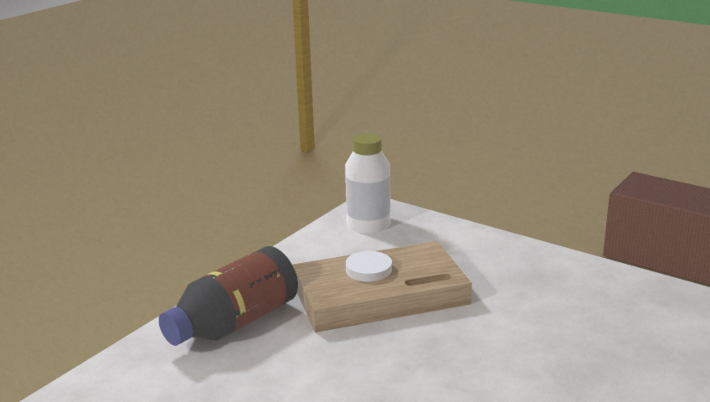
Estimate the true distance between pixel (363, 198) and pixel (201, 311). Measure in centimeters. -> 26 cm.
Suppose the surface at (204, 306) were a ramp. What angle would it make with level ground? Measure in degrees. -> 52 degrees.
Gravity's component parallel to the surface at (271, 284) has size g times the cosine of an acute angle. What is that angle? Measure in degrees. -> 24 degrees.
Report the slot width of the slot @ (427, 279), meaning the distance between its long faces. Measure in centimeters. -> 1 cm.
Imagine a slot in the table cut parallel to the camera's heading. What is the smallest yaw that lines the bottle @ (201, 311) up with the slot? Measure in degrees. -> 44 degrees.
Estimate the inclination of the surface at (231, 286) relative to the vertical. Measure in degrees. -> 56 degrees.
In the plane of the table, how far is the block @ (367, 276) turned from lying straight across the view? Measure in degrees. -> 16 degrees.
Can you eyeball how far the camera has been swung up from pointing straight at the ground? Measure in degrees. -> 65 degrees.
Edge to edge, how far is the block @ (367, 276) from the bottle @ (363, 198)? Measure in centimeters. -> 8 cm.
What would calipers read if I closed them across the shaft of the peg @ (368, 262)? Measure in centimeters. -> 4 cm.
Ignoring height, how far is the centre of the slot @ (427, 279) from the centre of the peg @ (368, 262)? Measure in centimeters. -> 6 cm.
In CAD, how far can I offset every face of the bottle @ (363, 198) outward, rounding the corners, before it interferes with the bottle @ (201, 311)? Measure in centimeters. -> 15 cm.
